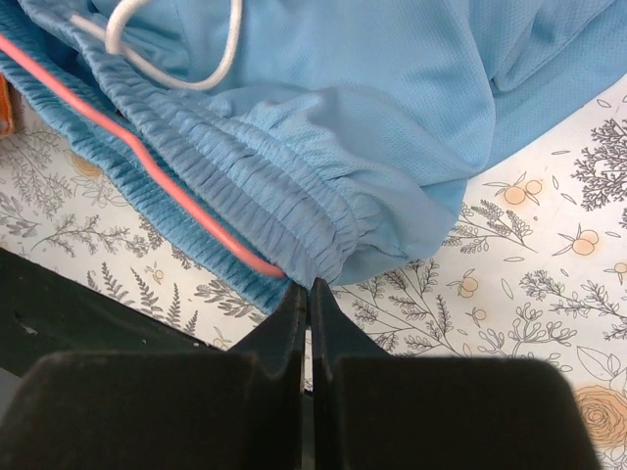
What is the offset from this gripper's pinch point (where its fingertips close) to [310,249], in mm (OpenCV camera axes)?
(0, -15, 5)

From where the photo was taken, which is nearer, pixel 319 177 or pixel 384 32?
pixel 319 177

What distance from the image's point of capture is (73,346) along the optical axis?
34.8cm

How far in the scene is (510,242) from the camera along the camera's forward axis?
23.1 centimetres

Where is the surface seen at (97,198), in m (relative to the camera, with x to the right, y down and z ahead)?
(-0.180, -0.034, 0.318)

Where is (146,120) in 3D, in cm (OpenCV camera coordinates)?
(-7.7, -5.4, 17.5)

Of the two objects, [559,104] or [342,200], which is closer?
[342,200]

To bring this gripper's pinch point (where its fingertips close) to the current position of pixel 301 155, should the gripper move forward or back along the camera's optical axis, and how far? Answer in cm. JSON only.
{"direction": "forward", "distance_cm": 3.2}

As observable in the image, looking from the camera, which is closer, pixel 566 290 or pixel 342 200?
pixel 342 200

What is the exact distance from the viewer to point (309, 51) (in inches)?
8.58

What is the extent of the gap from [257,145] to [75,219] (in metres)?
0.235

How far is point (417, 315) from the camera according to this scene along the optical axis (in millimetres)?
253

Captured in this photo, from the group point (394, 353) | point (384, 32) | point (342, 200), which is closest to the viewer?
point (342, 200)

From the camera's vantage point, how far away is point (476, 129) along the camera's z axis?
203 mm

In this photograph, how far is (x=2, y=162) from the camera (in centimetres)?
34.5

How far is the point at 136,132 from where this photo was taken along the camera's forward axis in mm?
177

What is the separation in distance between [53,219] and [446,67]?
0.336 metres

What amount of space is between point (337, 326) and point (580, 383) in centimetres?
21.3

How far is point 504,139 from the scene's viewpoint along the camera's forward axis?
22.0 cm

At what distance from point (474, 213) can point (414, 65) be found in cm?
9.5

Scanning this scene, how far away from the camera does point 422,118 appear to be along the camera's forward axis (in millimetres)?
208

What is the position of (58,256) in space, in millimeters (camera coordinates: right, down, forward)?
(-227, 15, 339)

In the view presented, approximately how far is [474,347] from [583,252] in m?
0.085

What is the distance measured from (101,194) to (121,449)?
13.14 inches

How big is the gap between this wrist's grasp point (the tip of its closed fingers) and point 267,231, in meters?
0.028

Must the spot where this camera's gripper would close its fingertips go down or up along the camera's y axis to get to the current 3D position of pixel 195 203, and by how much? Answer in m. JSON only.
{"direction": "up", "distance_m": 0.034}

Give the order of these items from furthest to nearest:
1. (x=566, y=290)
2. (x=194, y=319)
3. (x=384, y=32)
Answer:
(x=194, y=319) → (x=566, y=290) → (x=384, y=32)
